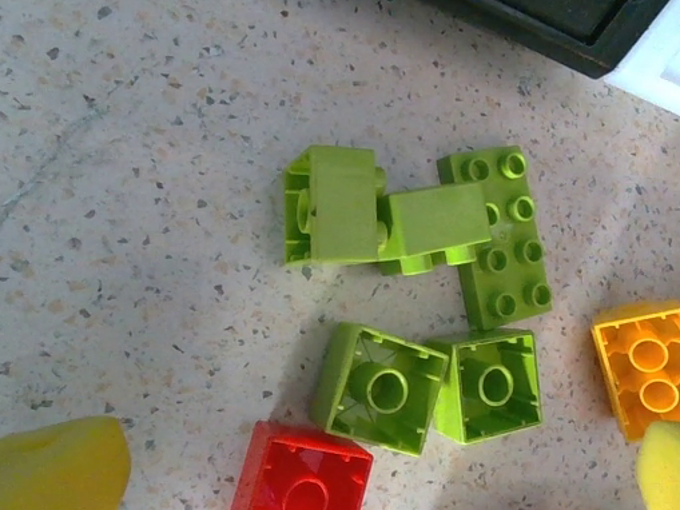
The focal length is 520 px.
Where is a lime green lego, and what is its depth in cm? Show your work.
Pixel: (488, 399)
Opposite edges: (479, 335), (490, 437)
Size in pixels = √((490 - 479)² + (437 - 335)²) = 103 px
Actual size ≈ 3.3 cm
Depth = focal length × actual size / size in pixels = 520 × 3.3 / 103 = 16.7 cm
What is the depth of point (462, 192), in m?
0.16
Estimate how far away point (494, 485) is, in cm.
19.1
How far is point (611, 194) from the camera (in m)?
0.22
